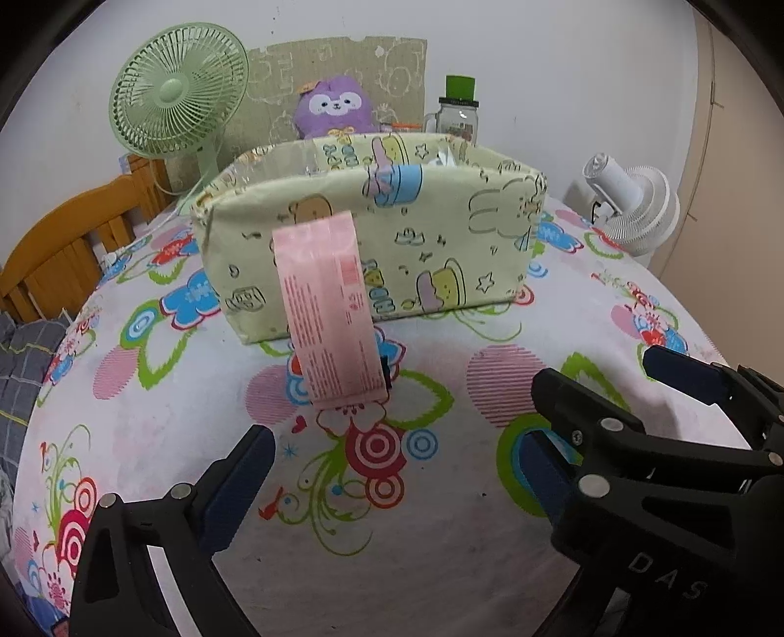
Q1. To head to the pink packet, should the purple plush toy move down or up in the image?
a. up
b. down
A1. b.

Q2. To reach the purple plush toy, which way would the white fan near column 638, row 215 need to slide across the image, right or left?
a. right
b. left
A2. b.

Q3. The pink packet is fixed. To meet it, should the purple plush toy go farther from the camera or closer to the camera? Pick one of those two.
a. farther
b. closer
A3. b.

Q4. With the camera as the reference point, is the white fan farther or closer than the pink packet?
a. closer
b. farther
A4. b.

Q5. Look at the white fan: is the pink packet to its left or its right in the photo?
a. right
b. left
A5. b.

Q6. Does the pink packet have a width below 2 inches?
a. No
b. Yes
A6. b.

